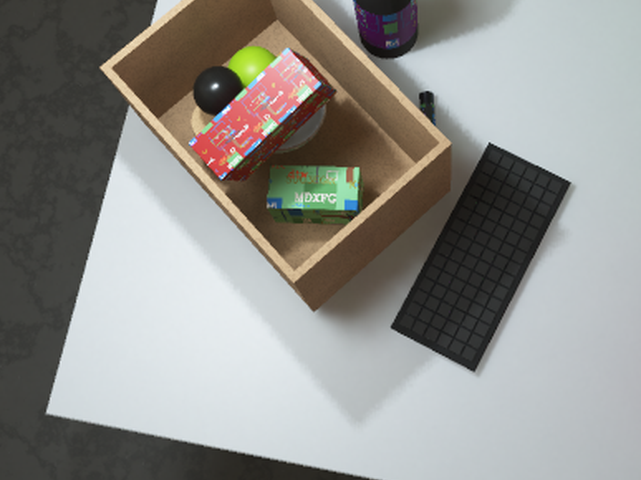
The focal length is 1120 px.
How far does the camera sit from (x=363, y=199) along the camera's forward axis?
1603 mm

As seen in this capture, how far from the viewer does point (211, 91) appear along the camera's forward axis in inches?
57.16

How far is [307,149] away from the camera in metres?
1.629

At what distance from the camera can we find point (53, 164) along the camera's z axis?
2.425m

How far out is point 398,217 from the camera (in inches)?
58.75

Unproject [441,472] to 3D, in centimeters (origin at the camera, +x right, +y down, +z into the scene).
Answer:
(16.2, 31.1, 151.0)

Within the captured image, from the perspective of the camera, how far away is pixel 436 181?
4.873 ft

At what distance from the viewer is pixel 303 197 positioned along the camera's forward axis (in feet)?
5.003

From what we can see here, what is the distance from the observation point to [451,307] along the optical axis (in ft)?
5.057

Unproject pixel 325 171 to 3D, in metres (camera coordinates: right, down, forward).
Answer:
(0.007, -0.094, 1.530)

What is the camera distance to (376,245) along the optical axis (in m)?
1.532
